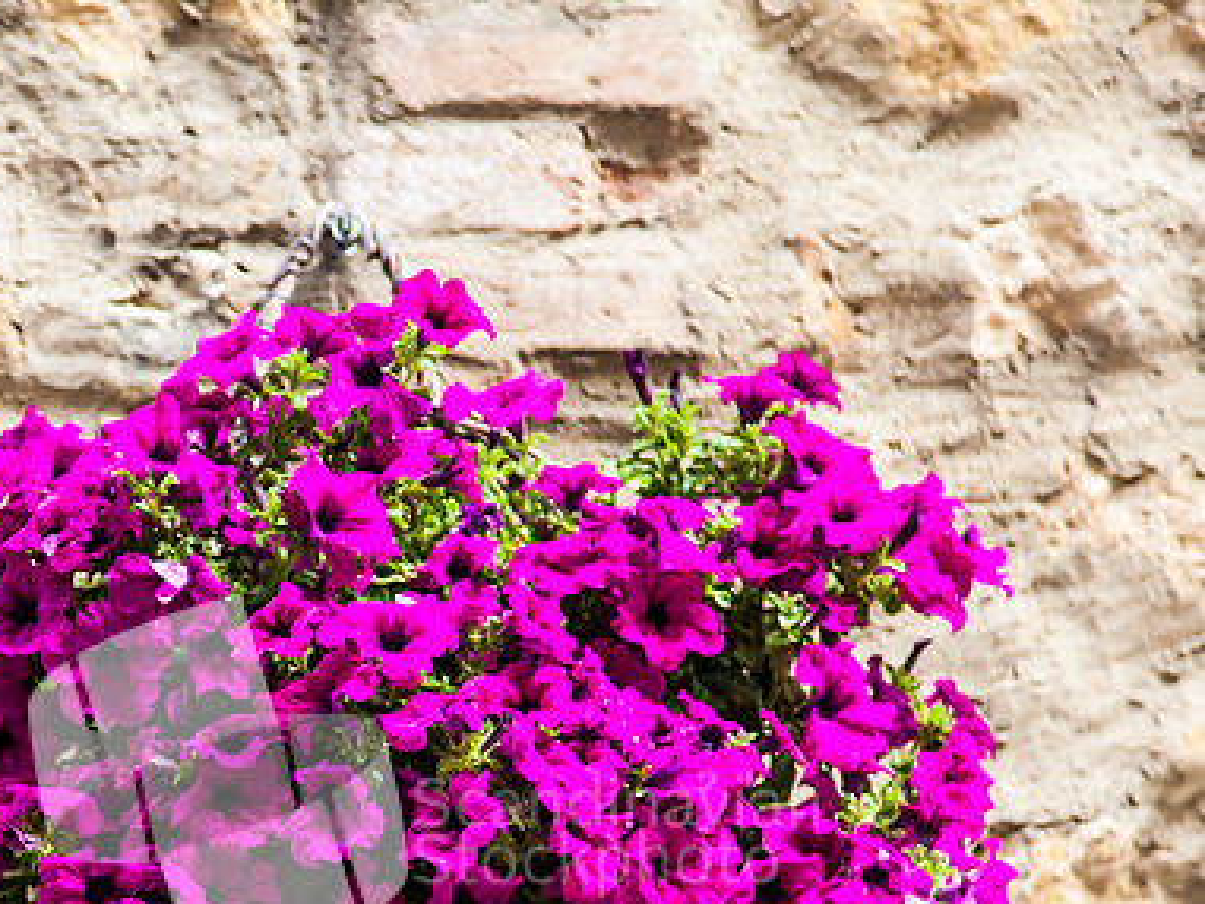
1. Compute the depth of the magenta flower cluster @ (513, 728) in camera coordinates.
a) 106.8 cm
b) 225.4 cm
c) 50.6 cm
a)
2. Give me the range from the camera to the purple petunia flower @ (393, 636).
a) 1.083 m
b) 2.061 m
a)
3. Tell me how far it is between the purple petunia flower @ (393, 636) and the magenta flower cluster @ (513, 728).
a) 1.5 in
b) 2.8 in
b)
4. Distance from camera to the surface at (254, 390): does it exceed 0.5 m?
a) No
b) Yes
b)
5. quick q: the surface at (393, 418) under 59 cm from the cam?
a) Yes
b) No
b)
